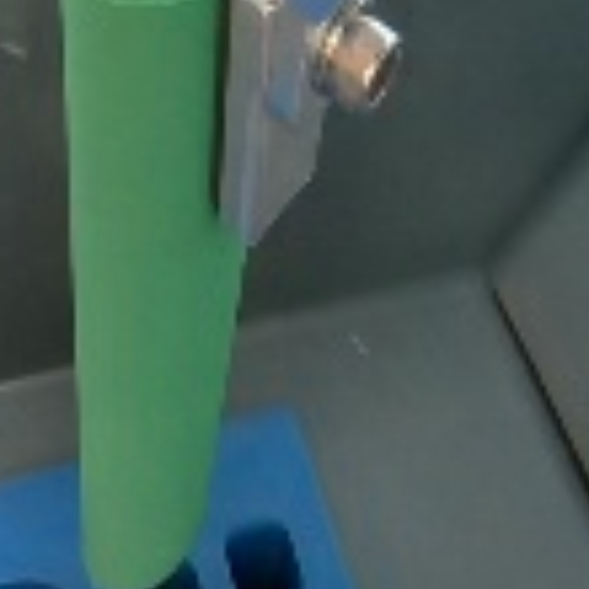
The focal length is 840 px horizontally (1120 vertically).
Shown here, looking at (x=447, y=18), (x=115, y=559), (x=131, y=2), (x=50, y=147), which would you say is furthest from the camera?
(x=447, y=18)

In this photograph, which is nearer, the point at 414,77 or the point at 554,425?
the point at 414,77

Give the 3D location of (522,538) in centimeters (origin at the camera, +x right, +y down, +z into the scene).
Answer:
(9.0, 7.4, 35.8)

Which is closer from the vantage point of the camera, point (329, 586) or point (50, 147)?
point (329, 586)

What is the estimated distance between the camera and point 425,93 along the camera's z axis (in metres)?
0.37

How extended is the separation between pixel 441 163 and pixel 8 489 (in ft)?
0.72

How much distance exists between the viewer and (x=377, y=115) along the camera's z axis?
364 millimetres

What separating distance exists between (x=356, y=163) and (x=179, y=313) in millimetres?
234

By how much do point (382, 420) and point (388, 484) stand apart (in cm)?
2.4

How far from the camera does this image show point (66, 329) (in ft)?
1.16

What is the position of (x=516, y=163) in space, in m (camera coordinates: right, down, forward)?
(0.099, -0.045, 0.403)

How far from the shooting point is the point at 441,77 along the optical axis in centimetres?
36.6

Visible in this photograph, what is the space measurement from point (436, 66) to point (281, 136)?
25.3cm

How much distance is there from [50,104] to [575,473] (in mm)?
246

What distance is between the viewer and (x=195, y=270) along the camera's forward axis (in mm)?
140

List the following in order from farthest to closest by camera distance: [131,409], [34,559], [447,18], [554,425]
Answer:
[554,425]
[447,18]
[34,559]
[131,409]

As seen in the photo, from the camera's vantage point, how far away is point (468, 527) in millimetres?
356

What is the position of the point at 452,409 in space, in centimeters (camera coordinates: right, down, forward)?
(6.7, 3.8, 38.4)

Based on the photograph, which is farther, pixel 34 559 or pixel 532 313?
pixel 532 313

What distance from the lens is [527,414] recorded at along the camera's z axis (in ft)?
1.28

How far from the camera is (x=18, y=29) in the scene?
29.3 cm

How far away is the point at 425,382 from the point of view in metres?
0.39

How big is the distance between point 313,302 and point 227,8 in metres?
0.29
